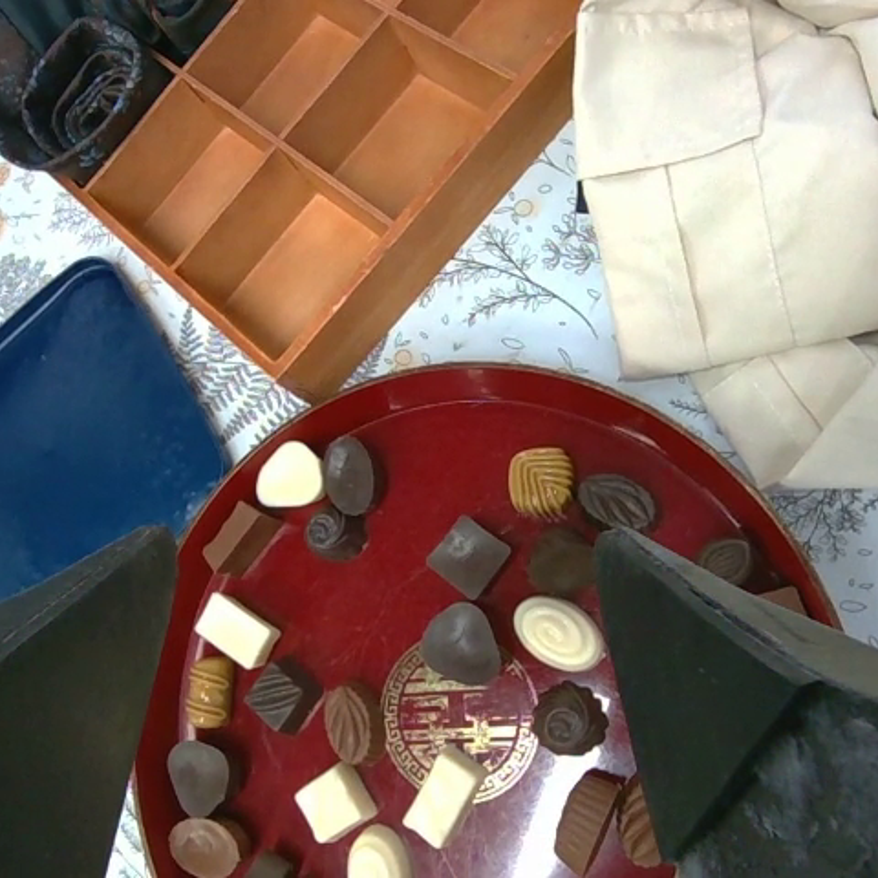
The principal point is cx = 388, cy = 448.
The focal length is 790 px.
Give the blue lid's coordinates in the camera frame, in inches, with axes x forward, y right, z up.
[17.7, -7.4, -0.1]

